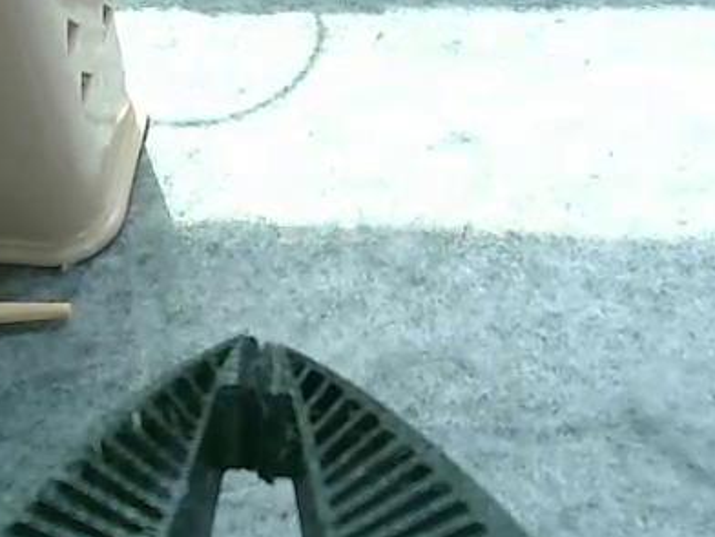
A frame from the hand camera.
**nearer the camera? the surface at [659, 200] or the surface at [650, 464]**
Going with the surface at [650, 464].

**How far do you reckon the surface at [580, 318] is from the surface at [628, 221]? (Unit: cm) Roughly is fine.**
4 centimeters

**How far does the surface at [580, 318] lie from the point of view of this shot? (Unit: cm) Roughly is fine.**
Around 22 centimeters.

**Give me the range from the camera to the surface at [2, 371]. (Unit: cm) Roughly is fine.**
I'd say 20 centimeters.

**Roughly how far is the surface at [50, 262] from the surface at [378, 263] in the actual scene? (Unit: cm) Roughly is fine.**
About 9 centimeters apart.

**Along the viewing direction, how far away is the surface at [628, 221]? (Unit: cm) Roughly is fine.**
It's about 24 centimeters away.

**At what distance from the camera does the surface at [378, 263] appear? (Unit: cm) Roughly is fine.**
I'd estimate 23 centimeters.

